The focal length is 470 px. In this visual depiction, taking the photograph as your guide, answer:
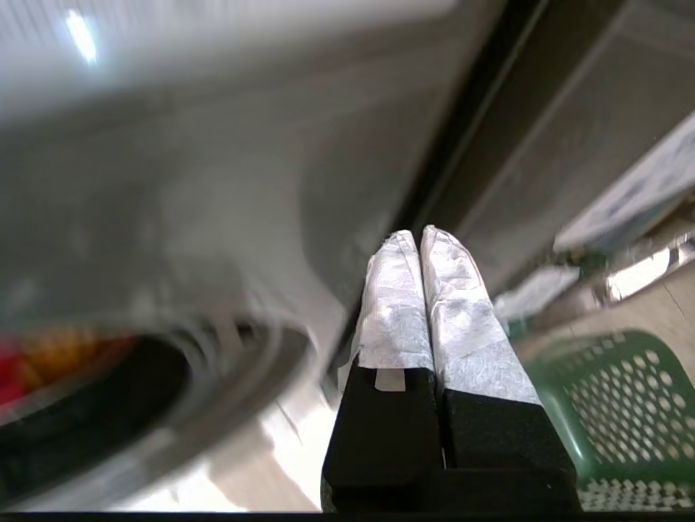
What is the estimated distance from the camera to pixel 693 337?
1.127m

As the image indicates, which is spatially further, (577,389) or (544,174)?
(577,389)

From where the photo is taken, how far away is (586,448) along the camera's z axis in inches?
37.03

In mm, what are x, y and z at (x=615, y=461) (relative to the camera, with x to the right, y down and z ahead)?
(528, 394, 876)

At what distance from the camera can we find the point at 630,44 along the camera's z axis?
0.156 m

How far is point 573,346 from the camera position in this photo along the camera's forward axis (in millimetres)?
726

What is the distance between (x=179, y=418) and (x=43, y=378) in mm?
186

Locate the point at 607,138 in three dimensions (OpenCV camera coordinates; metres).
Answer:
(0.117, -0.055, 0.202)

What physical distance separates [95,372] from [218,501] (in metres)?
0.390

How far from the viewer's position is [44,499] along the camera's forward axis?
1.632 ft

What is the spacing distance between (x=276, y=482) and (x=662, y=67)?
87.0 centimetres

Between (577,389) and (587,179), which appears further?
(577,389)

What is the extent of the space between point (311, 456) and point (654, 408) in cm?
62.7

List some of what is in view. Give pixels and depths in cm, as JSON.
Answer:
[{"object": "basket", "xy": [628, 416], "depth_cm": 83.7}]

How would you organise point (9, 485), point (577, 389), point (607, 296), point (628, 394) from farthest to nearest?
point (577, 389)
point (628, 394)
point (607, 296)
point (9, 485)

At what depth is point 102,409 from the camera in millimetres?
541

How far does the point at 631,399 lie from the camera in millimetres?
827

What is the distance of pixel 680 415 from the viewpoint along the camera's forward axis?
0.741 metres
